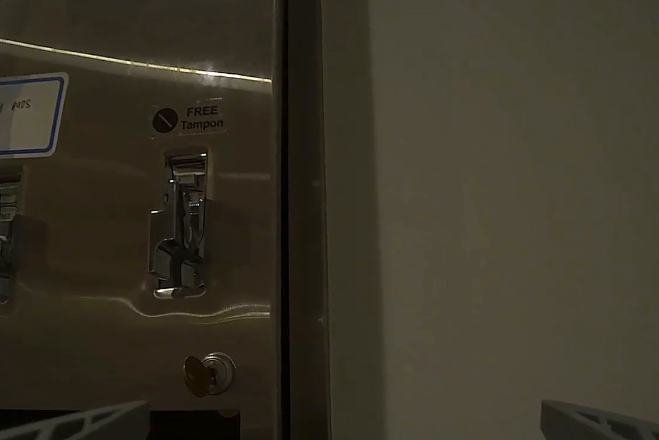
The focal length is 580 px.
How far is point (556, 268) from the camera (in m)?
0.36
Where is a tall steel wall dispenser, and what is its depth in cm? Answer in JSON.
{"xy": [88, 224], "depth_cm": 33.5}
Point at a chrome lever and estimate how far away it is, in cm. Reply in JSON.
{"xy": [178, 228], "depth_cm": 32.5}
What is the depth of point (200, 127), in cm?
34.1
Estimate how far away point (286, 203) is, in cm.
36.9
